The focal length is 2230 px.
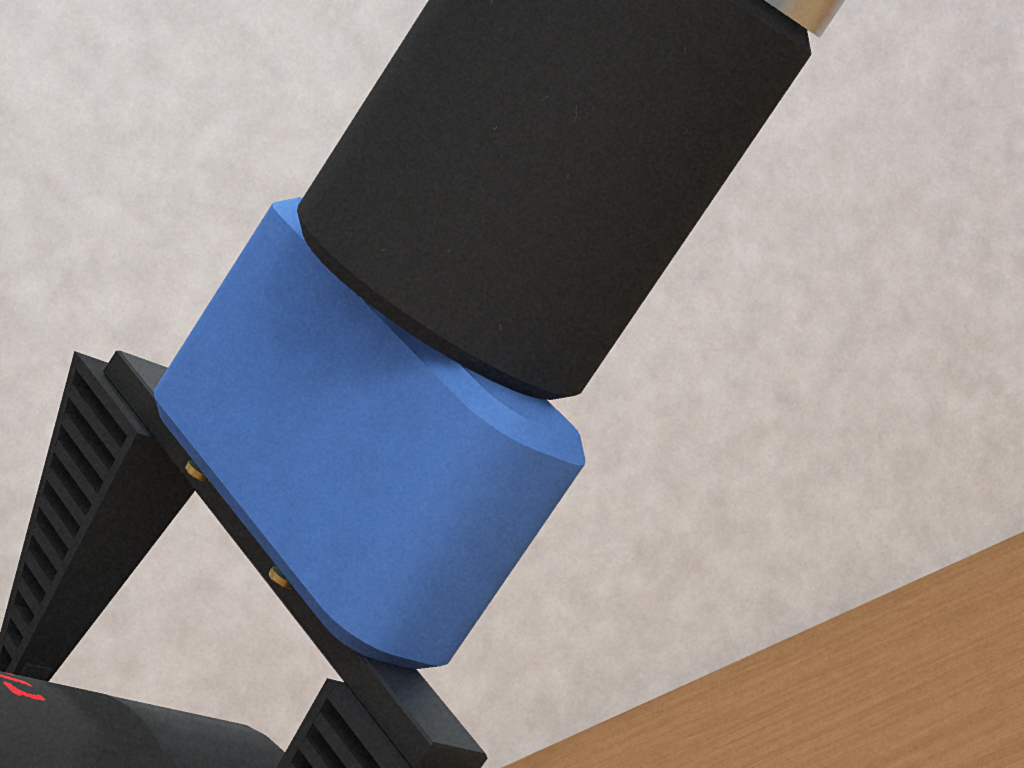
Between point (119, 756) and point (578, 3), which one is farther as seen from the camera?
point (119, 756)

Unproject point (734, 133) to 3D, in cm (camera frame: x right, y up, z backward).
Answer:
(3.7, 4.2, -37.1)

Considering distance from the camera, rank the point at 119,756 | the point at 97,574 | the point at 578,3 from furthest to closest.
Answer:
the point at 97,574
the point at 119,756
the point at 578,3

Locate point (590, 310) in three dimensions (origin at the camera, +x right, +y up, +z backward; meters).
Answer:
(0.013, 0.012, -0.373)

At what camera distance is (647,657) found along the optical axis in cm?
382.1

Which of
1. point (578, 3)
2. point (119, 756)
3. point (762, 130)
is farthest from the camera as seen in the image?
point (762, 130)

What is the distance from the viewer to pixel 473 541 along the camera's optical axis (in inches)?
14.50

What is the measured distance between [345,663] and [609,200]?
0.09 m

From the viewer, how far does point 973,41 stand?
404.4cm

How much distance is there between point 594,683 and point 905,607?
57.9cm

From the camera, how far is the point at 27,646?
439 mm

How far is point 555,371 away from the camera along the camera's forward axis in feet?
1.24

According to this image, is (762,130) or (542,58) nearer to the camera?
(542,58)

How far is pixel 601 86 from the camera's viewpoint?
356mm

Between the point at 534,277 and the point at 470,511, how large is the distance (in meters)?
0.04

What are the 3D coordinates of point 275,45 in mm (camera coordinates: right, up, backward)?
(-372, 532, -3499)

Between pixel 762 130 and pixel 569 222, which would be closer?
pixel 569 222

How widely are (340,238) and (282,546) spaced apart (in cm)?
5.5

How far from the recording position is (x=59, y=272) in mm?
3374

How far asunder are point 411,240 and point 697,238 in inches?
137.20

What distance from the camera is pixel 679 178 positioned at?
1.207 ft

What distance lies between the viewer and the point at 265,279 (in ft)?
1.33

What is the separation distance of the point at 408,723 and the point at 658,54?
115mm
